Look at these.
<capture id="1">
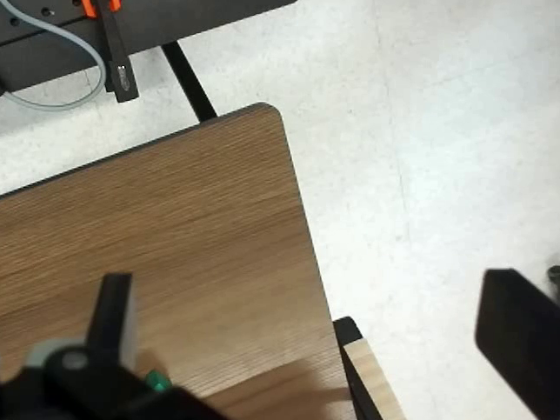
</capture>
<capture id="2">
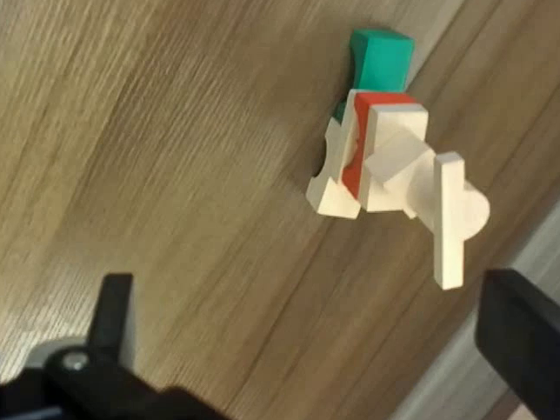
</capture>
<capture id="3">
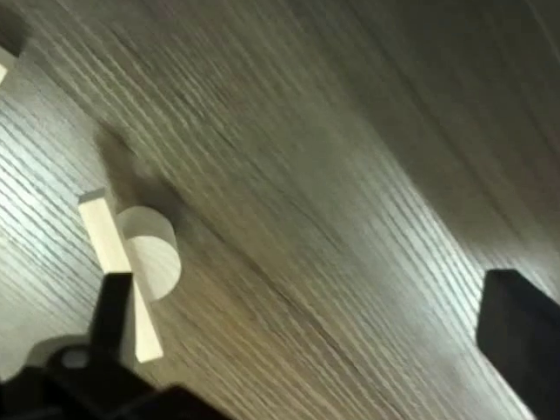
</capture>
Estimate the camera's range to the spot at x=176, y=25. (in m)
0.24 m
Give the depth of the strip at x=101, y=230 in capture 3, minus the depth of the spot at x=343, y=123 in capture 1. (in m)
-1.20 m
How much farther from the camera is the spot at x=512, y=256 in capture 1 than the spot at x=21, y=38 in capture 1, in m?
1.21 m
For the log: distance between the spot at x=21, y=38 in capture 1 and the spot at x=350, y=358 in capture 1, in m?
0.52 m
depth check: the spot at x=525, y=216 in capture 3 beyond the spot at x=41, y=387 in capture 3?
yes
